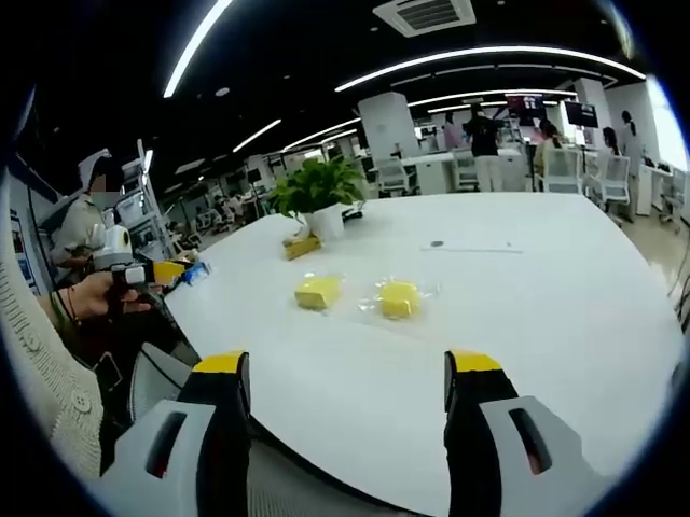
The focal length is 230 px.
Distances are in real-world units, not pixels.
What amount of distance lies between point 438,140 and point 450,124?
0.723 metres

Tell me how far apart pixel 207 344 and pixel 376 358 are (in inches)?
16.79

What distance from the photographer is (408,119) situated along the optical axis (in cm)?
492.5

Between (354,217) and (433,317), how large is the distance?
0.761 m

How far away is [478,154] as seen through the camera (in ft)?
7.579

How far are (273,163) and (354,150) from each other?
214.5cm

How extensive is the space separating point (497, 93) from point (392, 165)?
4.361m

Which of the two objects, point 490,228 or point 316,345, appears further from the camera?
point 490,228

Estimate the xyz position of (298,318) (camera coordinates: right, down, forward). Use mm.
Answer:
(-110, 145, 494)

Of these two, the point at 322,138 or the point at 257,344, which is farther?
the point at 322,138

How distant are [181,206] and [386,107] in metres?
5.930

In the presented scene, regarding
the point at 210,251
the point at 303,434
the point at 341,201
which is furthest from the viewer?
the point at 210,251

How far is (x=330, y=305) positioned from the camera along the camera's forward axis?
0.506m

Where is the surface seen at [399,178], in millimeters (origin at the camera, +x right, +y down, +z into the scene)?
(817, -1179, 3317)

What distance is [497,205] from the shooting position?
77.0 centimetres

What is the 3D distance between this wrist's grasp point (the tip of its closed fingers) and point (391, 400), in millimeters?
200

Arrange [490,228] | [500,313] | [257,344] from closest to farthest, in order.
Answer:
[500,313], [257,344], [490,228]

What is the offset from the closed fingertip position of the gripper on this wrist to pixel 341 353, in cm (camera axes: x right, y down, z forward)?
(-2.0, 11.6, 23.7)

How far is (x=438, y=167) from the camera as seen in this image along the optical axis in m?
2.843

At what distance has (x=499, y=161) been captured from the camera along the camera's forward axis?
2.220 meters

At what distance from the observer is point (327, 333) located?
42.3 cm

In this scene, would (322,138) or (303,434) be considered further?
(322,138)

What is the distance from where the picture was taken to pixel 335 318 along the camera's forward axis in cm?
46.1

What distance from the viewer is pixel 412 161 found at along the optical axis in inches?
123.77

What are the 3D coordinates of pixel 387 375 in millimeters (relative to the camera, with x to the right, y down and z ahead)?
(61, 180, 301)

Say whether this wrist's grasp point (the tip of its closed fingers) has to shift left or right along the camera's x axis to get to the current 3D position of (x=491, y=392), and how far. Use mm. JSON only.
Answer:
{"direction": "right", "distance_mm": 42}

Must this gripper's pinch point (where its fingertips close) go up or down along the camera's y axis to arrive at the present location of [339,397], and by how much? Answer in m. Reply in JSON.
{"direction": "down", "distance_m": 0.154}
